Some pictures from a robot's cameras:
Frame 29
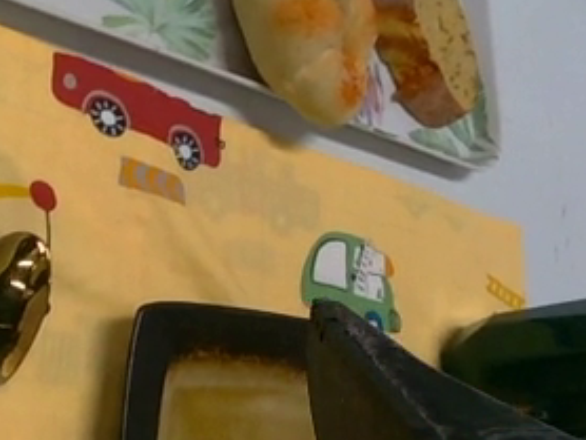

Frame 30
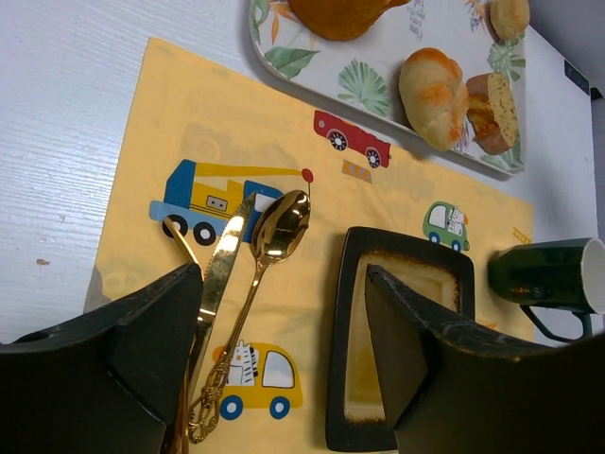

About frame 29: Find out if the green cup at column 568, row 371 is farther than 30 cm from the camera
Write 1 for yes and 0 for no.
1
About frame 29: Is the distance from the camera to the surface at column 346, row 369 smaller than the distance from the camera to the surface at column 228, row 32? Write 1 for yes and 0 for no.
1
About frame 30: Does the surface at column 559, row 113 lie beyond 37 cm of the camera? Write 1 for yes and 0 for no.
1
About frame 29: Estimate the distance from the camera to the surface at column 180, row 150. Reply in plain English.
I'd estimate 40.0 cm.
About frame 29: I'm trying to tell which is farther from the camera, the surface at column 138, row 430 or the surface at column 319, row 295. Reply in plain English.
The surface at column 319, row 295 is more distant.
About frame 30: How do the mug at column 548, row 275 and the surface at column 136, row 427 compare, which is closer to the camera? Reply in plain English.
Going with the surface at column 136, row 427.
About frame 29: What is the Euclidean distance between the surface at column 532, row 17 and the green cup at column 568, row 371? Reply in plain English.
It's about 37.9 cm.
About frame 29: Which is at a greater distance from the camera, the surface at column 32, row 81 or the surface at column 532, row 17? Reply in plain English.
It would be the surface at column 532, row 17.
